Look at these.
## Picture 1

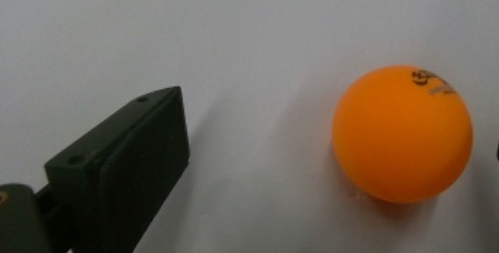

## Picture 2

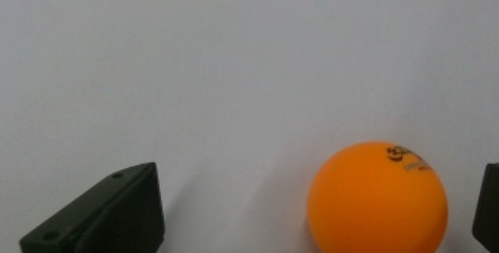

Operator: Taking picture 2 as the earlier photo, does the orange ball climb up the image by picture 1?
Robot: yes
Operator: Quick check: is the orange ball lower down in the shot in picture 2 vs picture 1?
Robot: yes
